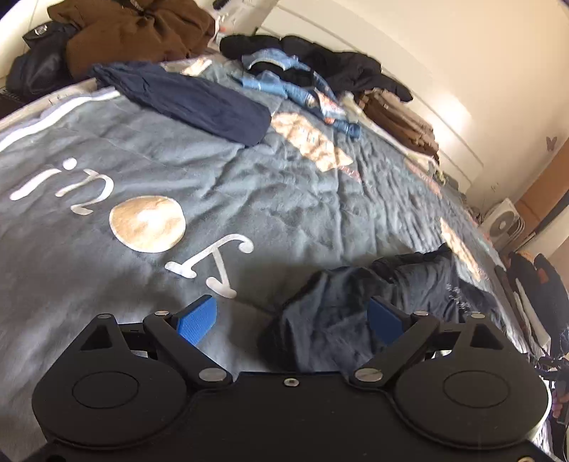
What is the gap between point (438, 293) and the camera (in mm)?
298

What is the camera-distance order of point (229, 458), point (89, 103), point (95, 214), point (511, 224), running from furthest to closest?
point (511, 224) → point (89, 103) → point (95, 214) → point (229, 458)

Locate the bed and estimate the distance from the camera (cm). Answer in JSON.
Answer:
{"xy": [302, 198], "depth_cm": 32.7}

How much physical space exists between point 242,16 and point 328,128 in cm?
117.2

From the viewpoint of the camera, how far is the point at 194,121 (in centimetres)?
30.4

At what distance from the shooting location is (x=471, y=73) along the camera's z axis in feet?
3.895

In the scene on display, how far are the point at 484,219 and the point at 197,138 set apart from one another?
2.004m

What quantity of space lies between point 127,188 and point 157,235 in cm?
5.4

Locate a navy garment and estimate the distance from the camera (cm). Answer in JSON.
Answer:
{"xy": [199, 103], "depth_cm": 33.6}

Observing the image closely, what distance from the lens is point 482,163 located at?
1.508 meters

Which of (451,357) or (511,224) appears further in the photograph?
(511,224)

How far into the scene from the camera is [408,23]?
3.535 feet

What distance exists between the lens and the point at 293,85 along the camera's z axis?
667 millimetres

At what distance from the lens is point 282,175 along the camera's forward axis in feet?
1.128

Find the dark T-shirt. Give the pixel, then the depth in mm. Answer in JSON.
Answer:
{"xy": [341, 313], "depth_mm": 184}

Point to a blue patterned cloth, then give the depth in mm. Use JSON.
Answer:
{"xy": [302, 92], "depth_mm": 674}

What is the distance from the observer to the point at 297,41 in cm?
96.7

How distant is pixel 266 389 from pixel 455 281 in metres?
0.399

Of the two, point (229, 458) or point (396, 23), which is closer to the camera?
point (229, 458)

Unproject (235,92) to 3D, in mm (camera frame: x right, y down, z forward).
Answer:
(-110, -280, 464)

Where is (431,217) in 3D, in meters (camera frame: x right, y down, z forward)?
(0.401, -0.047, 0.686)
